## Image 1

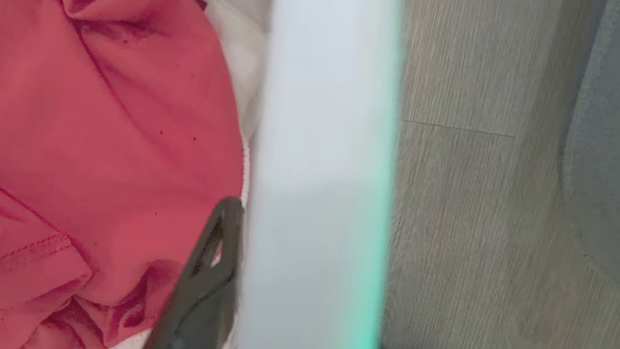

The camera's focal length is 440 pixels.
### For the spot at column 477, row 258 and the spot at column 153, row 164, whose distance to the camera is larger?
spot at column 477, row 258

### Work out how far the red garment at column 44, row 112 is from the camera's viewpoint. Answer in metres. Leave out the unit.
0.160

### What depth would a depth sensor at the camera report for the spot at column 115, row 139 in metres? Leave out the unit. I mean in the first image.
0.167

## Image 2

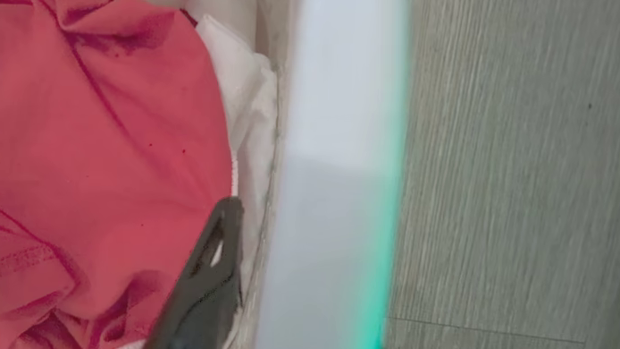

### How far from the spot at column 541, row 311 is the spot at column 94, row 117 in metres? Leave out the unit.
0.225

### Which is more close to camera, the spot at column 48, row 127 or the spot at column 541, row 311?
spot at column 48, row 127

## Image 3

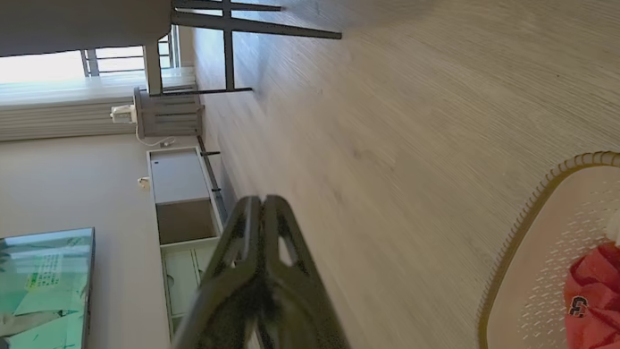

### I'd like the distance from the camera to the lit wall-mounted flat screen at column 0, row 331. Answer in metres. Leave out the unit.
2.044

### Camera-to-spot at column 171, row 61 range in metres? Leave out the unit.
3.826

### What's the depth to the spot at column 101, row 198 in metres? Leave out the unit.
3.094

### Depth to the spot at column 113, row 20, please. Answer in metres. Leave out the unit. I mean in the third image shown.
0.861

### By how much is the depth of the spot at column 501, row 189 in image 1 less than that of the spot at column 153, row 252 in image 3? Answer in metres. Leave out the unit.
2.248

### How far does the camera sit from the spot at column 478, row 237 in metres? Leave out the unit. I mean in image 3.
0.733

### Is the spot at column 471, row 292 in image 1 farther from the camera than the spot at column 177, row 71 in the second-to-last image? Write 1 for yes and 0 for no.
1

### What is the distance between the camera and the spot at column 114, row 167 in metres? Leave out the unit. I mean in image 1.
0.171

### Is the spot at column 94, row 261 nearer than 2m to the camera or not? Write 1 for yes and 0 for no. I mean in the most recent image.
0

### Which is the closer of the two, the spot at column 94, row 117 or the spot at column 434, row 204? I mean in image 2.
spot at column 94, row 117

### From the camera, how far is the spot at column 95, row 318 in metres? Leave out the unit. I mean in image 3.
2.261

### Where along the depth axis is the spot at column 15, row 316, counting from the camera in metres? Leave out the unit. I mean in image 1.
0.179

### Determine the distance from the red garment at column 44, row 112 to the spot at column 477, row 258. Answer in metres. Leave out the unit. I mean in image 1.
0.406

